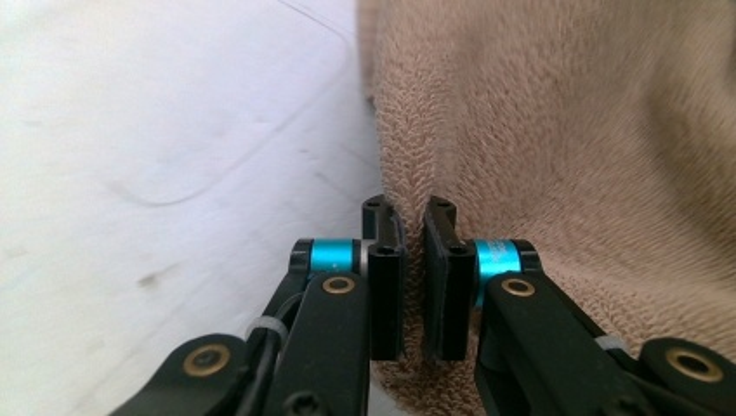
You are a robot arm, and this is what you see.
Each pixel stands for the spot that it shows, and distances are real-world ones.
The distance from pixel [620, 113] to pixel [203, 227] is twenty centimetres.
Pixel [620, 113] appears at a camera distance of eighteen centimetres.
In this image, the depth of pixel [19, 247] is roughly fifteen centimetres.
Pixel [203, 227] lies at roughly sixteen centimetres from the camera.
